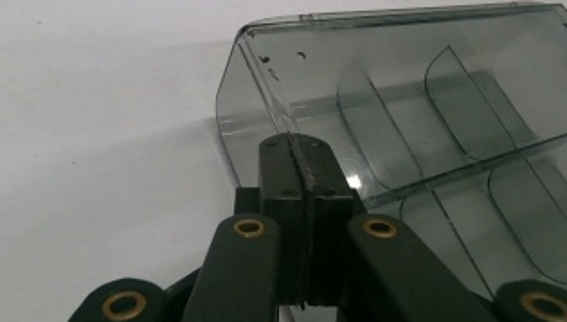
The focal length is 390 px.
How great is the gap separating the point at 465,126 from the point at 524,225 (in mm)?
54

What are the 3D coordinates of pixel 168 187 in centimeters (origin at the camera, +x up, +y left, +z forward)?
(-1.0, 4.3, 14.1)

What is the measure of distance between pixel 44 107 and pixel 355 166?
0.13m

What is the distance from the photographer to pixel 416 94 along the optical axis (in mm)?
207

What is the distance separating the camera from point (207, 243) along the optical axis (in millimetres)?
138

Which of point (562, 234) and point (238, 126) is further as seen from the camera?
point (562, 234)

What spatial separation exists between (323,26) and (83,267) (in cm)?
12.1

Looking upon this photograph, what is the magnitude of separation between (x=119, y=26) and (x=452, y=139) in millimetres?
167

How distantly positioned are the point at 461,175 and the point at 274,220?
0.14 m

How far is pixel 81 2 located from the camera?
0.543ft

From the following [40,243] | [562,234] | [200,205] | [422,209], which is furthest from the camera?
[562,234]

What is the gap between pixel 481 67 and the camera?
0.23 meters

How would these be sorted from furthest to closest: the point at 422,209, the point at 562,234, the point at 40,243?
1. the point at 562,234
2. the point at 422,209
3. the point at 40,243

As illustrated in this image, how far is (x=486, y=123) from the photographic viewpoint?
0.700ft

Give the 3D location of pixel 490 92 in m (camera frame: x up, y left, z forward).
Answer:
(0.038, -0.113, 0.224)

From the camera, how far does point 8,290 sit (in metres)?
0.11

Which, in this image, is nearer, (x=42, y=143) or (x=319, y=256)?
(x=319, y=256)

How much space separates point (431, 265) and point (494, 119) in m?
0.18

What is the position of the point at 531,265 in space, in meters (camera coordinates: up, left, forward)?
(-0.047, -0.111, 0.185)

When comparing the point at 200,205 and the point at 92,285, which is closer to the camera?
the point at 92,285

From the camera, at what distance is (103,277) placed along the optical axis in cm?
12.0

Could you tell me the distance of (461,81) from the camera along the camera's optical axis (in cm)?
22.0

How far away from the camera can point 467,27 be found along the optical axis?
198 millimetres
